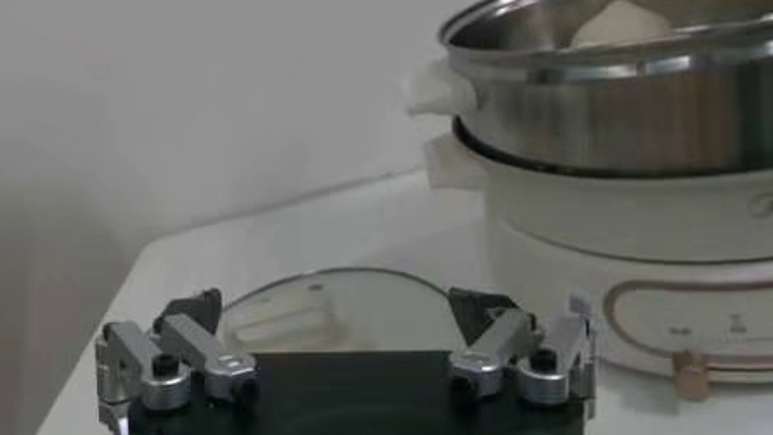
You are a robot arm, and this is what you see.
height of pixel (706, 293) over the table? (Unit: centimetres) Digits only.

7.5

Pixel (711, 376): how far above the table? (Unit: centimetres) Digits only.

1.8

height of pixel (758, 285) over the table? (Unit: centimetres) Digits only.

8.0

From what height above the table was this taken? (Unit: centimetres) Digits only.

30.9

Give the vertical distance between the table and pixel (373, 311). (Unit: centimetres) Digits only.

0.0

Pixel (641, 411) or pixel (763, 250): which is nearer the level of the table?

pixel (641, 411)

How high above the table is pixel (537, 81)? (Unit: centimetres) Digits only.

20.5

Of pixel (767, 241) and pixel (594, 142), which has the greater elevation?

pixel (594, 142)

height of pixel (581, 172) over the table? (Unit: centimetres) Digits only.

15.1

